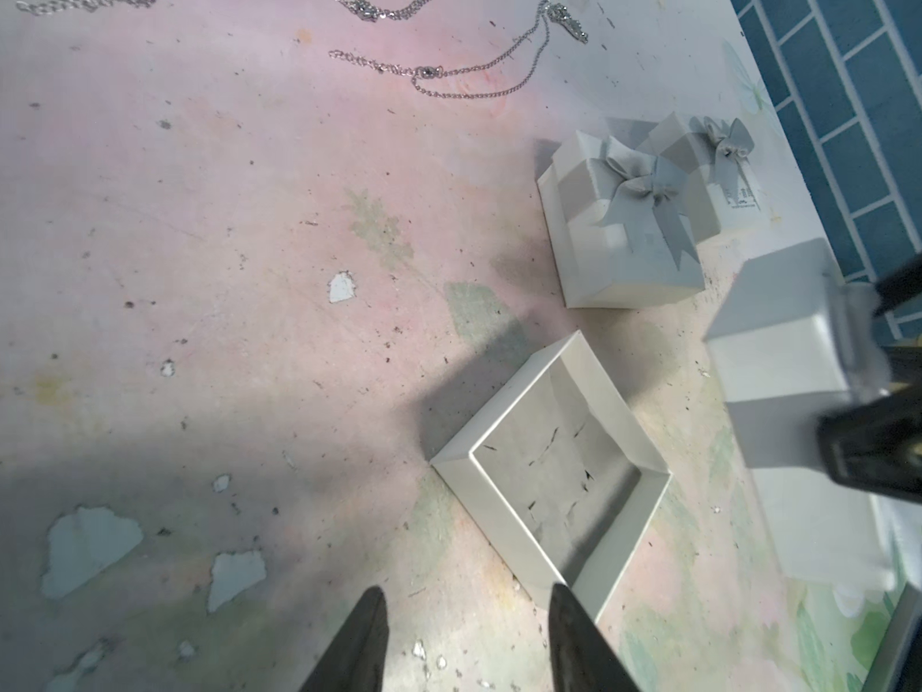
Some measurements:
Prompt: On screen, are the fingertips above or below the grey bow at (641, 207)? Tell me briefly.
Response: In the photo, the fingertips are below the grey bow at (641, 207).

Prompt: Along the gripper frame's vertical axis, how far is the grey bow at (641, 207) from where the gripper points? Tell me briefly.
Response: It's 69 millimetres up in the gripper's frame.

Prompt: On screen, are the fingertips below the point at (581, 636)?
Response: No.

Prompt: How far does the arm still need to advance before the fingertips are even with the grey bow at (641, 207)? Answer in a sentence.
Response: Only counting the approach direction, the grey bow at (641, 207) is forward of the fingertip plane by 134 millimetres.

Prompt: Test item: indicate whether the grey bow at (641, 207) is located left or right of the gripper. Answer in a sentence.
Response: The lateral correction needed for the grey bow at (641, 207) is to the right.

